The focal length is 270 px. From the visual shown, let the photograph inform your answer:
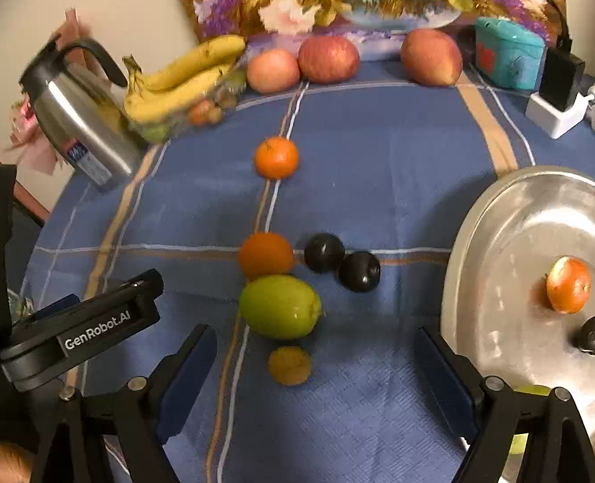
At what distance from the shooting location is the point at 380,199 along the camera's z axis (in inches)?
7.71

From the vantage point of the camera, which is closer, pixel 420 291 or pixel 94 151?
pixel 420 291

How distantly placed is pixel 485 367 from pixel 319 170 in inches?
7.74

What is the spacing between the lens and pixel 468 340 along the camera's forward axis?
0.401 feet

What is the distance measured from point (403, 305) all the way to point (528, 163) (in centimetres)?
17.3

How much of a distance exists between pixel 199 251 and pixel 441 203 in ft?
0.657

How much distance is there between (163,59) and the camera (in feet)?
1.289

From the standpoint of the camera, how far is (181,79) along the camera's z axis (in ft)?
1.023

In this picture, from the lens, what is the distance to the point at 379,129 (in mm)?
233

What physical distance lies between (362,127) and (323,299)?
17.0 cm

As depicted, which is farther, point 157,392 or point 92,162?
point 92,162

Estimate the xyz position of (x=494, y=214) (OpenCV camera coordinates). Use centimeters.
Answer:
(12.6, -1.9, 14.1)

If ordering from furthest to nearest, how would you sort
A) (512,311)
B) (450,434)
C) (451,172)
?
(451,172) > (512,311) > (450,434)

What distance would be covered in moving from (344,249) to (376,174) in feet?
0.234

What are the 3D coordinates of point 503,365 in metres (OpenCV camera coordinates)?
(0.122, 0.073, 0.114)

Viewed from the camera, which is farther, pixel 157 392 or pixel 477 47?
pixel 477 47

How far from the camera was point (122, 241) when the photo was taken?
0.276 metres

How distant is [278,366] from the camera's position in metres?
0.141

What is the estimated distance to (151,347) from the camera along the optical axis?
0.637 feet

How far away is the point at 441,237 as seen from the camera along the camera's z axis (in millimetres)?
167

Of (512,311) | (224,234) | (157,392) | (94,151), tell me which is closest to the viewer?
(157,392)

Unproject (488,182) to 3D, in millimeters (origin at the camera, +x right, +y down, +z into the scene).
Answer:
(150, -49, 172)

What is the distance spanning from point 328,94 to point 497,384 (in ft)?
1.049
